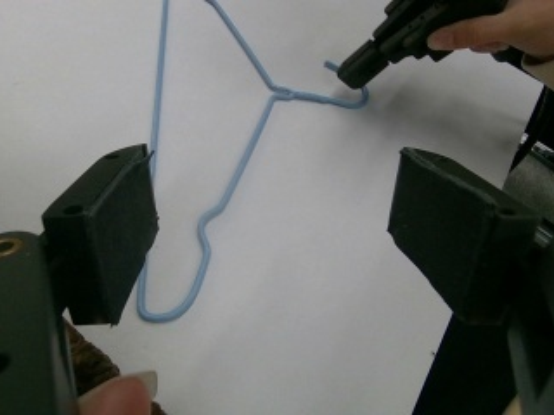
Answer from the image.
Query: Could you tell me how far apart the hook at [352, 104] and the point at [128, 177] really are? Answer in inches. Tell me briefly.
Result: Roughly 12.0 in.
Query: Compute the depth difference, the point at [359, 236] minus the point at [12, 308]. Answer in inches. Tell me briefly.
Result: By about 9.0 in.
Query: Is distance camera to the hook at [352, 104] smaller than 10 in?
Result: no
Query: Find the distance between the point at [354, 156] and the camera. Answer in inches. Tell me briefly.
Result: 12.9 in.
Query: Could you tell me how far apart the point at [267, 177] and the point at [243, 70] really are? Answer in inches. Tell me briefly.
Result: Looks like 4.7 in.
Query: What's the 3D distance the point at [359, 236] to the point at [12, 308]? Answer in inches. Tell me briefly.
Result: ~9.9 in
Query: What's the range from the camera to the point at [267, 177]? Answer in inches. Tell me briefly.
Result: About 11.4 in.
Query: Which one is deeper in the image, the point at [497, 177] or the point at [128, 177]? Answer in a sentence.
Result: The farther one is the point at [497, 177].
